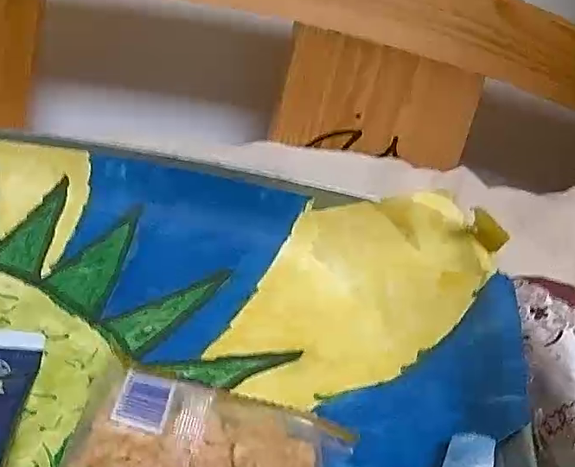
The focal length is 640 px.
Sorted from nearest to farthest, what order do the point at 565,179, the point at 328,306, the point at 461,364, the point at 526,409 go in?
the point at 526,409 < the point at 461,364 < the point at 328,306 < the point at 565,179

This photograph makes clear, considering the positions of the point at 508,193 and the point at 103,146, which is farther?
the point at 508,193

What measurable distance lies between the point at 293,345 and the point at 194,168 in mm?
92

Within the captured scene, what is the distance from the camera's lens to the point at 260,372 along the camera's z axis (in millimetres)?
239

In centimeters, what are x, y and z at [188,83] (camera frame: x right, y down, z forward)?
(-5.8, -9.5, 39.3)

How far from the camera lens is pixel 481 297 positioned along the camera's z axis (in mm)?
252

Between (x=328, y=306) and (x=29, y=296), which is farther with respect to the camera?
(x=328, y=306)

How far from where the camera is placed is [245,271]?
0.279m

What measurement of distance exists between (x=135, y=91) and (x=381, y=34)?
0.498ft

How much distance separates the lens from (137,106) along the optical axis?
0.393m

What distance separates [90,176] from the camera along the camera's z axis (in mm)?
286

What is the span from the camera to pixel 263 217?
28.9cm

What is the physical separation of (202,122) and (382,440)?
0.251 m

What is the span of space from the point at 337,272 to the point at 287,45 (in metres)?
0.161

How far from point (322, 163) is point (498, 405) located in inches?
7.13

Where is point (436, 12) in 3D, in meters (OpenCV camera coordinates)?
(0.089, -0.132, 0.360)

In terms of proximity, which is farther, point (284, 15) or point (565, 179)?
point (565, 179)

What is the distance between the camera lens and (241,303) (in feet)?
0.871

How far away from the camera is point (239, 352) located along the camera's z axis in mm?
245

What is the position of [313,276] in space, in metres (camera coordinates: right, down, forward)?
(0.011, 0.019, 0.282)

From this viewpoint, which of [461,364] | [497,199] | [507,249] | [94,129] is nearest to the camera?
[461,364]

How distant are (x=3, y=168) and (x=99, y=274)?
3.04 inches

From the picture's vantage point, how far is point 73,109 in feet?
1.251
